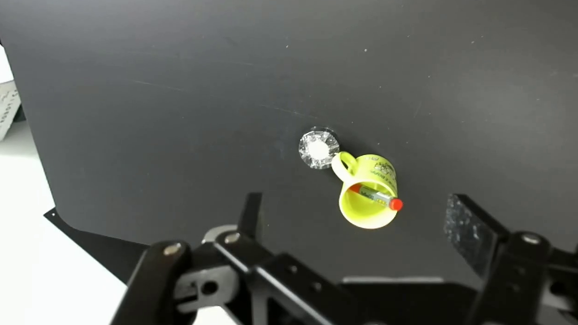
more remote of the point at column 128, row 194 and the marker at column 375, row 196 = The point at column 128, row 194
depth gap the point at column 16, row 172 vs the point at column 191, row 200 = 40.9 centimeters
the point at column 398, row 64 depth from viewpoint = 50.3 centimeters
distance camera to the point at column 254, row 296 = 9.7 centimeters
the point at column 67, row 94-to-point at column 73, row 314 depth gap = 31.4 centimeters
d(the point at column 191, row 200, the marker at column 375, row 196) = 40.0 centimeters
